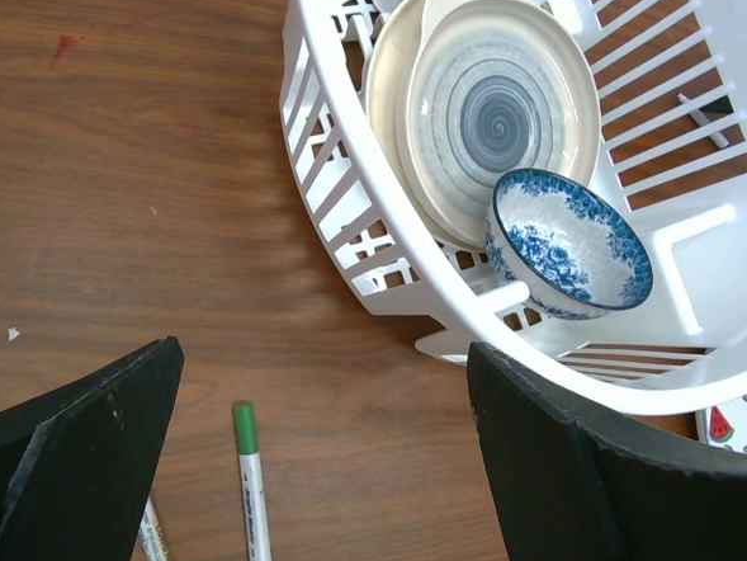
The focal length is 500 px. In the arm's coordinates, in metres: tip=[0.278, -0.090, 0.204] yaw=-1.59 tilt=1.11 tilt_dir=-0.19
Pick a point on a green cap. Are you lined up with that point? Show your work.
Green cap: pixel (244, 413)
Spot straight below the gripper: (239, 373)
Gap right in the image ≈ 0.003 m
Gap up in the image ≈ -0.025 m
Image right, in the arm's axes = (cos(yaw), sin(yaw)) = (cos(-1.59), sin(-1.59)) = (-0.019, -1.000)
Image up, in the arm's axes = (-sin(yaw), cos(yaw)) = (1.000, -0.019)
Move = gap right × image right + gap up × image up = 0.003 × (-0.019, -1.000) + (-0.025) × (1.000, -0.019) = (-0.025, -0.003) m
Goal = tip + move = (0.278, -0.090) + (-0.025, -0.003) = (0.253, -0.093) m
Length of the move = √((-0.025)² + (-0.003)²) = 0.025 m
Lined up (within 0.02 m)? 0.025 ≥ 0.02, so no
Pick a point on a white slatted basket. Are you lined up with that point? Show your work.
White slatted basket: pixel (669, 356)
Spot straight below the gripper: (239, 373)
Gap right in the image ≈ 0.253 m
Gap up in the image ≈ 0.009 m
Image right, in the arm's axes = (cos(yaw), sin(yaw)) = (cos(-1.59), sin(-1.59)) = (-0.019, -1.000)
Image up, in the arm's axes = (-sin(yaw), cos(yaw)) = (1.000, -0.019)
Move = gap right × image right + gap up × image up = 0.253 × (-0.019, -1.000) + 0.009 × (1.000, -0.019) = (0.004, -0.253) m
Goal = tip + move = (0.278, -0.090) + (0.004, -0.253) = (0.282, -0.343) m
Length of the move = √(0.004² + (-0.253)²) = 0.253 m
Lined up (within 0.02 m)? 0.253 ≥ 0.02, so no
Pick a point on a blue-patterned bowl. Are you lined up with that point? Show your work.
Blue-patterned bowl: pixel (557, 239)
Spot straight below the gripper: (239, 373)
Gap right in the image ≈ 0.226 m
Gap up in the image ≈ 0.099 m
Image right, in the arm's axes = (cos(yaw), sin(yaw)) = (cos(-1.59), sin(-1.59)) = (-0.019, -1.000)
Image up, in the arm's axes = (-sin(yaw), cos(yaw)) = (1.000, -0.019)
Move = gap right × image right + gap up × image up = 0.226 × (-0.019, -1.000) + 0.099 × (1.000, -0.019) = (0.095, -0.228) m
Goal = tip + move = (0.278, -0.090) + (0.095, -0.228) = (0.373, -0.318) m
Length of the move = √(0.095² + (-0.228)²) = 0.247 m
Lined up (within 0.02 m)? 0.247 ≥ 0.02, so no
